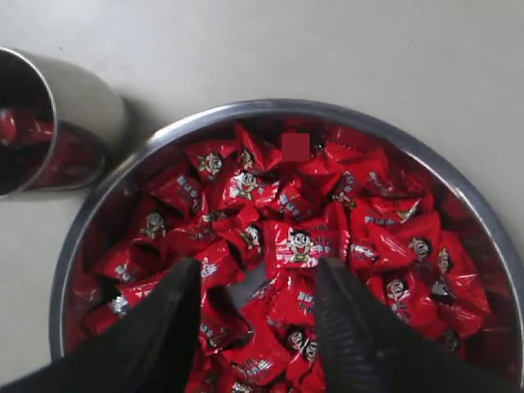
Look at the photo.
If the cup at (79, 107)'s image x-coordinate (increasing rightward) were mistakenly reported using the red candies at (299, 241)'s, would the value be too large or too small?
Too large.
Suppose a tracker confused the two and placed the cup at (79, 107) at the red candies at (299, 241)'s location. In the image, is its error toward the right or left?
Right.
With x growing to the right, is centre_x minus the bowl at (483, 222)'s x greater than zero?
No.
A caption banner slides in from one edge of the photo. From which edge, bottom or top, must it come to cover the red candies at (299, 241) before the cup at (79, 107)?
Bottom.
